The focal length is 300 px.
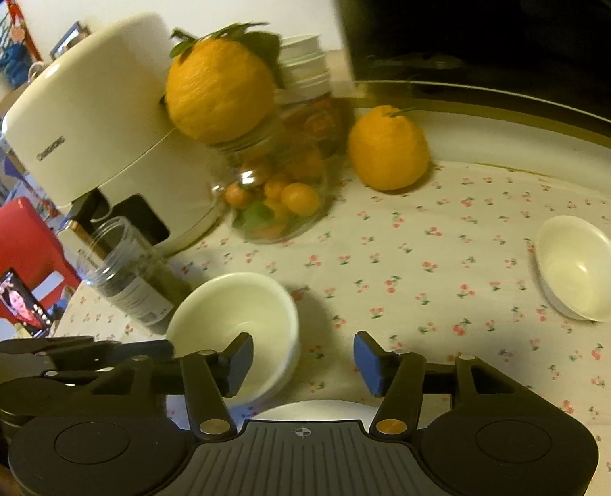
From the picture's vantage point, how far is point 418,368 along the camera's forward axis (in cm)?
8.0

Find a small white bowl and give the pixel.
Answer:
(581, 268)

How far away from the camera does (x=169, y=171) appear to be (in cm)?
29.9

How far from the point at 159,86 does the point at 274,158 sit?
6.01 inches

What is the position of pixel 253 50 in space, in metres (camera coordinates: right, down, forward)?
(-0.045, -0.174, 0.220)

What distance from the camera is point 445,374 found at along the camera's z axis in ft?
0.252

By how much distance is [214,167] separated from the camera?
304 millimetres

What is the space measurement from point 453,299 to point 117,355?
26.9cm

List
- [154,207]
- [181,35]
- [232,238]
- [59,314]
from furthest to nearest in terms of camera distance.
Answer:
[59,314], [232,238], [154,207], [181,35]

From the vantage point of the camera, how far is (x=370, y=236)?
310 mm

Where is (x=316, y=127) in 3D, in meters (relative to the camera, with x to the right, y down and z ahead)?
(0.013, -0.149, 0.352)

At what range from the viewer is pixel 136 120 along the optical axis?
0.817 ft

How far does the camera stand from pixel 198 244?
368mm

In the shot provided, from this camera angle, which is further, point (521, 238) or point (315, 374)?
point (521, 238)

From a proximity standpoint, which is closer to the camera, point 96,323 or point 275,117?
point 275,117

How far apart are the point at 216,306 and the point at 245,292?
34 millimetres

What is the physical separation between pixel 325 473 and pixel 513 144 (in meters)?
0.419

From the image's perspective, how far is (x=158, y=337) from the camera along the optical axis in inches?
11.43
